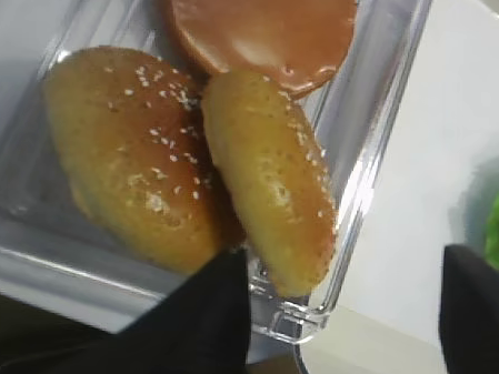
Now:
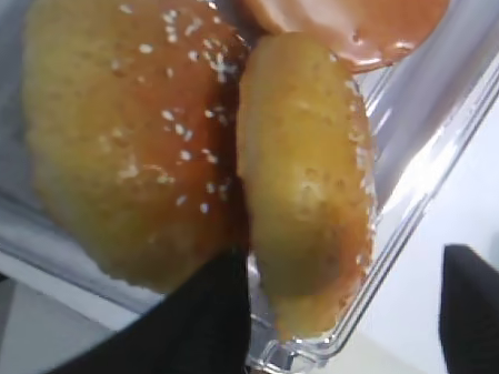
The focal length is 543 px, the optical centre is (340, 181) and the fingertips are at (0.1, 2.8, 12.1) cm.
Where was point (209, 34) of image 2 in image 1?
[171, 79]
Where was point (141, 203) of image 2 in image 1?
[149, 194]
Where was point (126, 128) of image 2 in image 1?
[126, 144]
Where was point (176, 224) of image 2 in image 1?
[178, 208]
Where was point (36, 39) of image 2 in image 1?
[52, 99]
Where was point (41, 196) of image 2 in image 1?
[78, 202]
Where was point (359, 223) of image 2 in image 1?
[313, 186]
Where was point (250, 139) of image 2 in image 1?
[216, 139]
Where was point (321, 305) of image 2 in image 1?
[302, 256]
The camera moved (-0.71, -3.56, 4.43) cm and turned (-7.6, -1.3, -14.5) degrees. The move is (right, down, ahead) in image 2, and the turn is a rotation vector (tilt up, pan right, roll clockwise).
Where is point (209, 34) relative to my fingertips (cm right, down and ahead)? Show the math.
Same point in image 1: (171, 79)
Lens distortion: small
Without the rotation = (171, 79) rotated by (7.6, 1.3, 14.5) degrees = (219, -36)
Disparity in y = -36 - 34 = -70 px
Pixels from centre = -36 - 181 = -217 px
Depth = (focal length × move down - pixels from centre × move ahead) / disparity = (543 × (-3.56) - (-217) × 4.43) / (-70) = (-1933.08 - (-961.31)) / (-70) = -971.77 / (-70) = 13.9 cm
Right of the camera = (x - centre x) × depth / focal length = (209 - 340) × 13.9 / 543 = -3.4 cm
Down from the camera = (y - centre y) × depth / focal length = (34 - 181) × 13.9 / 543 = -3.8 cm
Offset = (right, down, depth) - fingertips = (-3.4, -3.8, 13.9) - (0.1, 2.8, 12.1) = (-3.5, -6.6, 1.8) cm
Is that point where the fingertips would close? no
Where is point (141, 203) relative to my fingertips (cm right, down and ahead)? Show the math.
Same point in image 1: (149, 194)
Lens distortion: small
Without the rotation = (149, 194) rotated by (7.6, 1.3, 14.5) degrees = (172, 76)
Disparity in y = 76 - 203 = -127 px
Pixels from centre = 76 - 181 = -105 px
Depth = (focal length × move down - pixels from centre × move ahead) / disparity = (543 × (-3.56) - (-105) × 4.43) / (-127) = (-1933.08 - (-465.15)) / (-127) = -1467.93 / (-127) = 11.6 cm
Right of the camera = (x - centre x) × depth / focal length = (141 - 340) × 11.6 / 543 = -4.3 cm
Down from the camera = (y - centre y) × depth / focal length = (203 - 181) × 11.6 / 543 = 0.5 cm
Offset = (right, down, depth) - fingertips = (-4.3, 0.5, 11.6) - (0.1, 2.8, 12.1) = (-4.4, -2.3, -0.5) cm
Is that point where the fingertips would close? no
